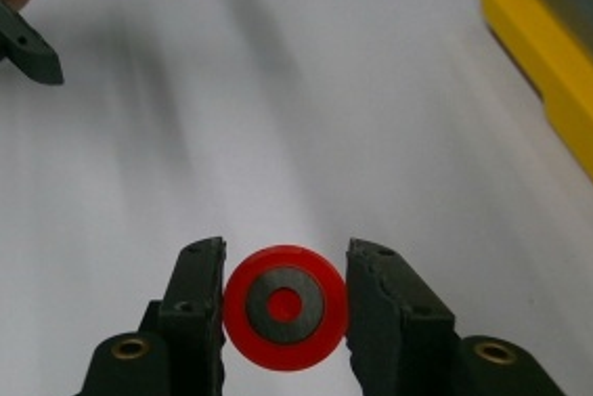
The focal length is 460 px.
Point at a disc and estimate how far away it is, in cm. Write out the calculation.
Position in the image: (286, 315)
Edge pixels: (284, 246), (284, 369)
Size in the image = 369 - 246 = 123 px
True size ≈ 2.3 cm
Distance from the camera = focal length * true size / size in the image = 460 * 2.3 / 123 = 8.6 cm
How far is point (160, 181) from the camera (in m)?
0.247
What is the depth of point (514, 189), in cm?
20.2
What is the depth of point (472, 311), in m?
0.184
